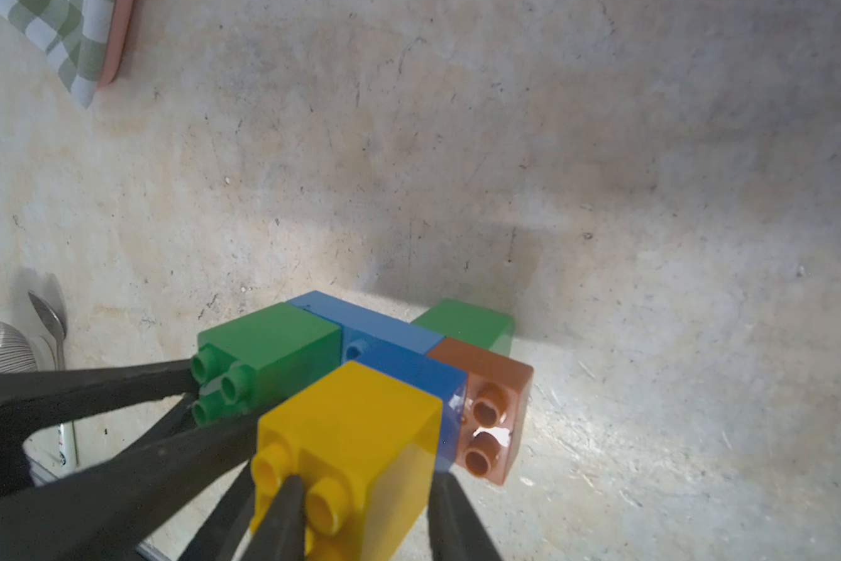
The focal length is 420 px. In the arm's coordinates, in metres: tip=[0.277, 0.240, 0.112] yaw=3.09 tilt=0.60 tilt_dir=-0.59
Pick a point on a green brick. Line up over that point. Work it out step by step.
Green brick: at (263, 355)
Spot straight below the gripper: (378, 482)
Error right in the picture ≈ -0.044 m
Error up in the picture ≈ 0.015 m
Picture right, in the arm's axes = (cos(yaw), sin(yaw)) = (cos(3.09), sin(3.09)) = (-0.999, 0.052)
Picture up, in the arm's axes = (-sin(yaw), cos(yaw)) = (-0.052, -0.999)
Move = error right · picture right + error up · picture up = -0.044 · (-0.999, 0.052) + 0.015 · (-0.052, -0.999) = (0.043, -0.017) m
Goal = tip + move = (0.277, 0.240) + (0.043, -0.017) = (0.320, 0.223) m
Length of the move = √(0.043² + (-0.017)²) = 0.046 m
Lined up to begin with (within 0.02 m)? 0.046 ≥ 0.02, so no
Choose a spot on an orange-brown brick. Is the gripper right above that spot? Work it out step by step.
Orange-brown brick: at (497, 376)
Spot straight below the gripper: (378, 482)
Error right in the picture ≈ 0.014 m
Error up in the picture ≈ 0.011 m
Picture right, in the arm's axes = (cos(yaw), sin(yaw)) = (cos(3.09), sin(3.09)) = (-0.999, 0.052)
Picture up, in the arm's axes = (-sin(yaw), cos(yaw)) = (-0.052, -0.999)
Move = error right · picture right + error up · picture up = 0.014 · (-0.999, 0.052) + 0.011 · (-0.052, -0.999) = (-0.015, -0.010) m
Goal = tip + move = (0.277, 0.240) + (-0.015, -0.010) = (0.262, 0.230) m
Length of the move = √((-0.015)² + (-0.010)²) = 0.018 m
Lined up (within 0.02 m)? 0.018 < 0.02, so yes
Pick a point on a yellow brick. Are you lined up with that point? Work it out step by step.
Yellow brick: at (354, 433)
Spot straight below the gripper: (378, 482)
Error right in the picture ≈ -0.004 m
Error up in the picture ≈ 0.013 m
Picture right, in the arm's axes = (cos(yaw), sin(yaw)) = (cos(3.09), sin(3.09)) = (-0.999, 0.052)
Picture up, in the arm's axes = (-sin(yaw), cos(yaw)) = (-0.052, -0.999)
Move = error right · picture right + error up · picture up = -0.004 · (-0.999, 0.052) + 0.013 · (-0.052, -0.999) = (0.003, -0.013) m
Goal = tip + move = (0.277, 0.240) + (0.003, -0.013) = (0.280, 0.227) m
Length of the move = √(0.003² + (-0.013)²) = 0.013 m
Lined up (within 0.02 m)? 0.013 < 0.02, so yes
